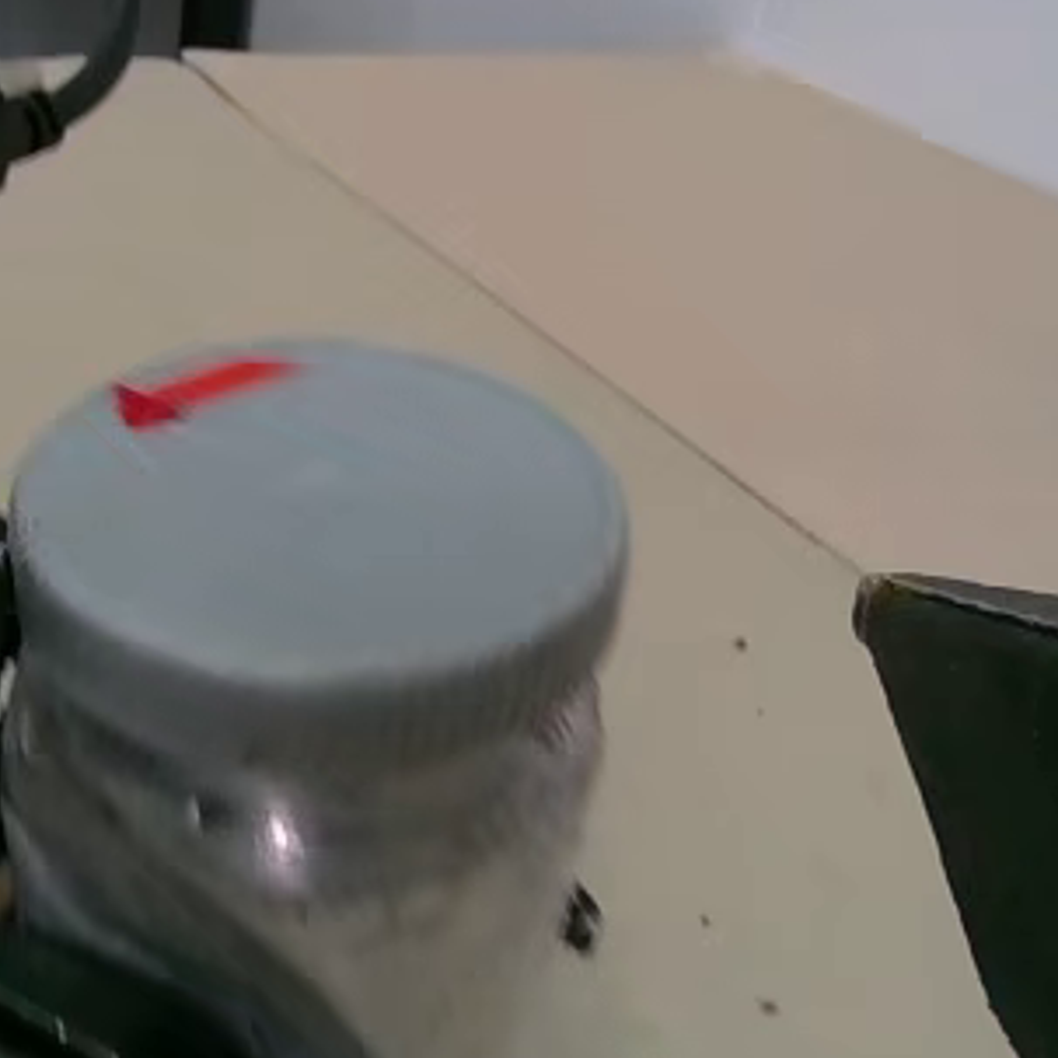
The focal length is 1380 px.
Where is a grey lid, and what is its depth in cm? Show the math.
Pixel: (350, 553)
Opposite edges: (15, 551), (623, 551)
Size in the image = 623 − 15 = 608 px
Real size ≈ 4.7 cm
Depth = focal length × real size / size in the image = 1380 × 4.7 / 608 = 10.7 cm
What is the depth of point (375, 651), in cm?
9.2
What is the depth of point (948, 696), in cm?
9.1
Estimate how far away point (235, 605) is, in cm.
9.6
